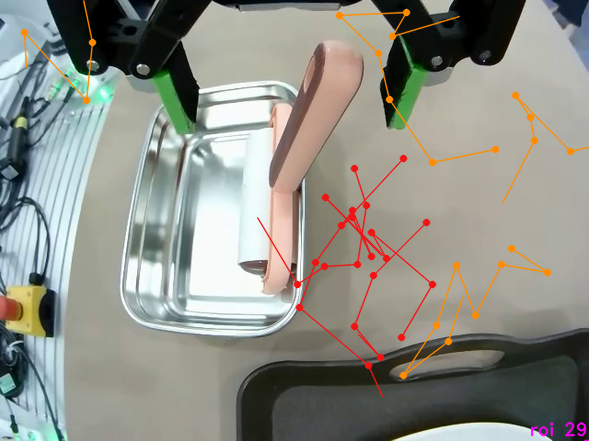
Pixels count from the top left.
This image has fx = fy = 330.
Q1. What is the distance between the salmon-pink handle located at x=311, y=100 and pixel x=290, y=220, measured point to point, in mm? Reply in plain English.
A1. Looks like 87 millimetres.

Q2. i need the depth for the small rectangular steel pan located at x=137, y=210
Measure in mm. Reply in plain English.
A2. Maybe 228 millimetres.

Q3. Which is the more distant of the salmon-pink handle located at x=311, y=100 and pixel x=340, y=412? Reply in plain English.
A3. Pixel x=340, y=412, it's more distant.

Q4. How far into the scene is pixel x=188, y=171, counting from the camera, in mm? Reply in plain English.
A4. Pixel x=188, y=171 sits about 290 millimetres away.

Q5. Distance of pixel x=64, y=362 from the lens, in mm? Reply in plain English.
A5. The camera is 251 millimetres from pixel x=64, y=362.

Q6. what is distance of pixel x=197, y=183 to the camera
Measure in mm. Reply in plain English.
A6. 288 millimetres.

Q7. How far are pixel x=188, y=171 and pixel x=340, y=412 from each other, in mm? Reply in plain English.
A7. Close to 236 millimetres.

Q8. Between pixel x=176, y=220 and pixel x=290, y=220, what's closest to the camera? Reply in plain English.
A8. Pixel x=290, y=220, I think.

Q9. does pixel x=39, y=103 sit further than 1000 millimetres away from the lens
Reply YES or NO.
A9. NO

